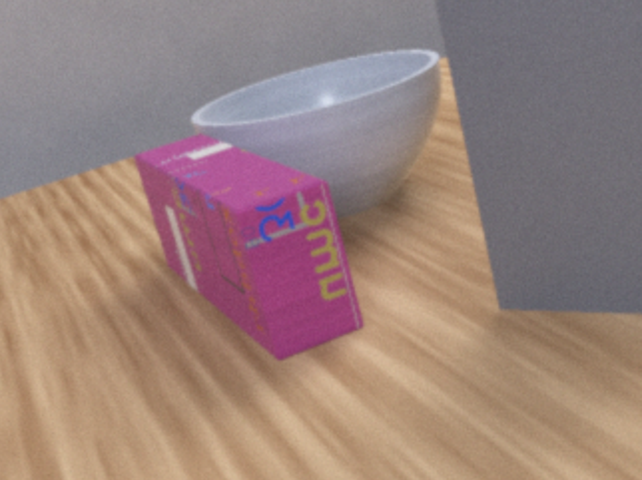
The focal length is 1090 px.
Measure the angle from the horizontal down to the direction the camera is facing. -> Approx. 17°.
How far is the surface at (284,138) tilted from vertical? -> Approx. 9°.
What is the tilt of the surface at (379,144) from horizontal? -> Approx. 66°.
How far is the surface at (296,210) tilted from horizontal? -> Approx. 90°.
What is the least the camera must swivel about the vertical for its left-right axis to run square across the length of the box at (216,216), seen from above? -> Approx. 18°.
